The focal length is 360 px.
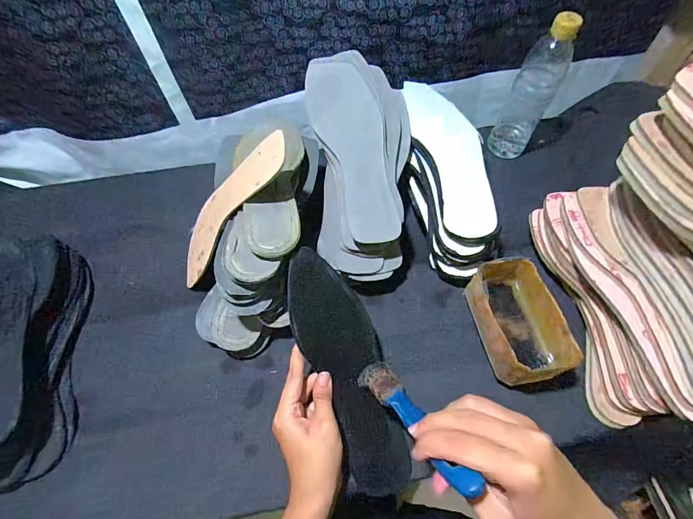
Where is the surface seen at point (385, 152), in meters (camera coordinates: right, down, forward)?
(0.048, -0.132, 0.441)

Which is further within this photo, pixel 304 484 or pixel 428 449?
pixel 304 484

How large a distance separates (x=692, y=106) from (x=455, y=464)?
319 mm

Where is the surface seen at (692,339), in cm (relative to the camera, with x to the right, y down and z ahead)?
(29.8, 6.9, 30.7)

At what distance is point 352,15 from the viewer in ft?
1.968

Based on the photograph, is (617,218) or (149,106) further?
(149,106)

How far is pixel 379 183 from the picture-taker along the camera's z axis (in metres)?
0.414

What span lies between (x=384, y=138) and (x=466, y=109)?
0.447 metres

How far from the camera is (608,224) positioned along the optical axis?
37.3 centimetres

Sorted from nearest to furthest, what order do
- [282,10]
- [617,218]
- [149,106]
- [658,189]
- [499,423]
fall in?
[499,423], [658,189], [617,218], [282,10], [149,106]

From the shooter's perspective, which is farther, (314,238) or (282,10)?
(282,10)

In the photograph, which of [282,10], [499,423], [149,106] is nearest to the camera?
[499,423]

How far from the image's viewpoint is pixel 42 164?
0.757 metres

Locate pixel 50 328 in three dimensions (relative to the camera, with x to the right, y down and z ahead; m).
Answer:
(-0.332, 0.077, 0.400)

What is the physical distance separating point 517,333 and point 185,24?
649mm

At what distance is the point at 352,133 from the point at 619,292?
33.6 cm

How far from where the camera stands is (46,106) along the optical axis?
0.656 meters

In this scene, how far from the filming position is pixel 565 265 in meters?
0.415

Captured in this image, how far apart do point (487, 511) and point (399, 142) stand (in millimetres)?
391

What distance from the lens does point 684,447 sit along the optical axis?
582mm

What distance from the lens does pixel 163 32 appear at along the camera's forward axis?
55.9cm

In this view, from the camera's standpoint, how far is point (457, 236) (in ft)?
1.371

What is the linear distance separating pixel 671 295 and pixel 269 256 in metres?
0.369
